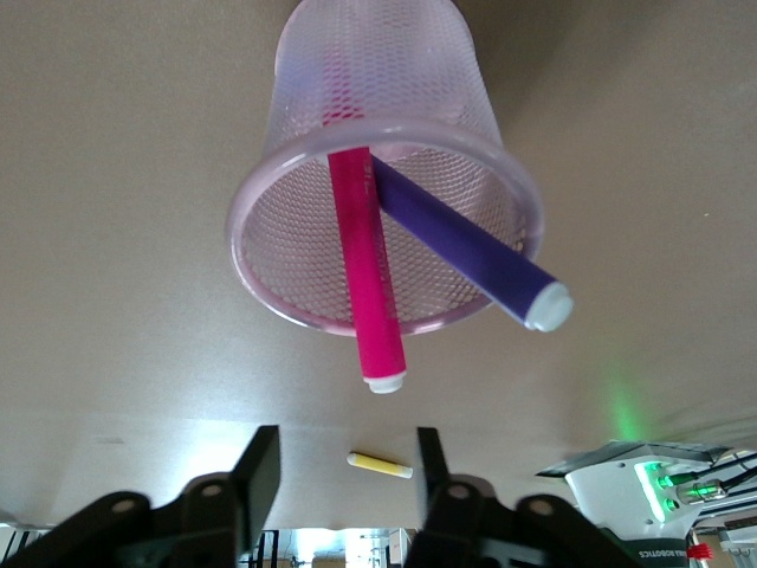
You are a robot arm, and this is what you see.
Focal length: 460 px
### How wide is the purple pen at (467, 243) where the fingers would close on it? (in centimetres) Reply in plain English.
In reality, the purple pen at (467, 243) is 1.1 centimeters wide.

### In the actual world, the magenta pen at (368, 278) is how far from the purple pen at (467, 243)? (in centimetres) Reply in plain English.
The vector from the magenta pen at (368, 278) to the purple pen at (467, 243) has a length of 3.2 centimeters.

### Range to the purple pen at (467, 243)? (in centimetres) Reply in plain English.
The image puts the purple pen at (467, 243) at a depth of 10.3 centimeters.

